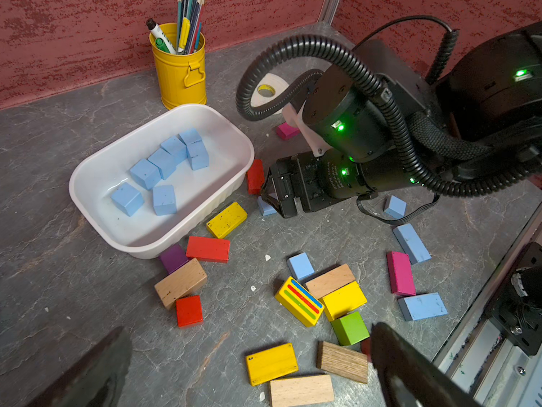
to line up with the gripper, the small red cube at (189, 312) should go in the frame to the right.
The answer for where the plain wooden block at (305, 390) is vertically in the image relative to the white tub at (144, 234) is down.
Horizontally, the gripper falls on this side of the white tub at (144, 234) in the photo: right
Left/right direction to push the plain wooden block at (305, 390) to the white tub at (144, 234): left.
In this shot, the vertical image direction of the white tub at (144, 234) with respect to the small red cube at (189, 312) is up.
